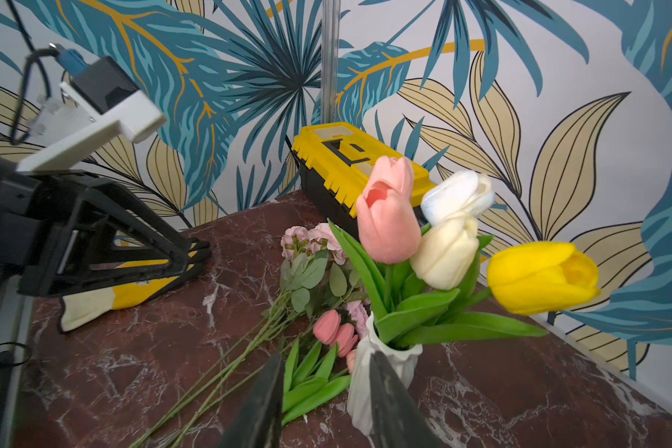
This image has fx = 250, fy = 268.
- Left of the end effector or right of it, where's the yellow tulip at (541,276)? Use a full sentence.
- In the photo, the yellow tulip at (541,276) is found to the right of the gripper.
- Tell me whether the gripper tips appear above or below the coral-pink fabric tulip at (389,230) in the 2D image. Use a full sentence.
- In the 2D image, the gripper tips are below the coral-pink fabric tulip at (389,230).
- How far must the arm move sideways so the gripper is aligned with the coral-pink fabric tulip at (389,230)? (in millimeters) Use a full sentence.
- The lateral move that lines the hand up with the coral-pink fabric tulip at (389,230) is 32 millimeters right.
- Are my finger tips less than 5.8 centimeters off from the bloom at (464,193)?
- no
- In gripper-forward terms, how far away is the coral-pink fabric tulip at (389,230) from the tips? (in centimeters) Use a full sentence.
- The approach-axis offset between the TCP and the coral-pink fabric tulip at (389,230) is 5.1 centimeters.
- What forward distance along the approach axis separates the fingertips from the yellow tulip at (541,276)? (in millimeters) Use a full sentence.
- Counting only the direction the gripper points, the yellow tulip at (541,276) is ahead of the jaw tips by 34 millimeters.
